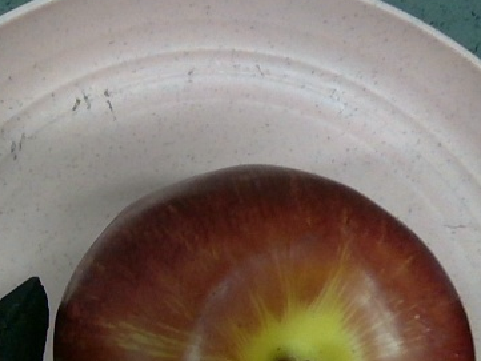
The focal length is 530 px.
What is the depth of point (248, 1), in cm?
16.1
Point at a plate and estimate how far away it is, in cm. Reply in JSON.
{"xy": [123, 85], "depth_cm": 16.3}
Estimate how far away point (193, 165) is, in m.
0.164
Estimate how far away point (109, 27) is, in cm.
15.5
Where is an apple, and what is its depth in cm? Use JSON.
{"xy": [264, 343], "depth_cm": 8.0}
